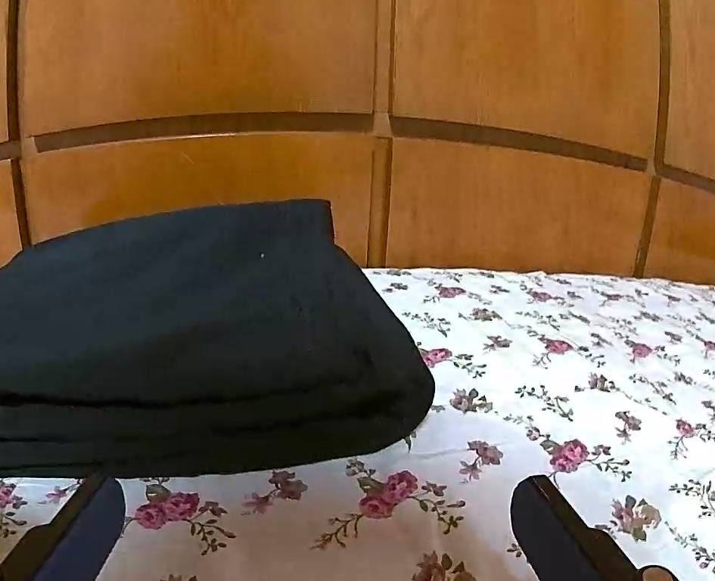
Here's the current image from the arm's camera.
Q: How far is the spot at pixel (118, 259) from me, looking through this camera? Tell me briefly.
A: The camera is 254 mm from the spot at pixel (118, 259).
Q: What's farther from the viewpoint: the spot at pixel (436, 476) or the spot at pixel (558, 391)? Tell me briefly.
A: I think the spot at pixel (558, 391).
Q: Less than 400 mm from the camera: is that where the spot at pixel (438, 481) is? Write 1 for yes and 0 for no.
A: 1
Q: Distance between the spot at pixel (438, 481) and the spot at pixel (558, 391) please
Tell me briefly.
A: approx 120 mm
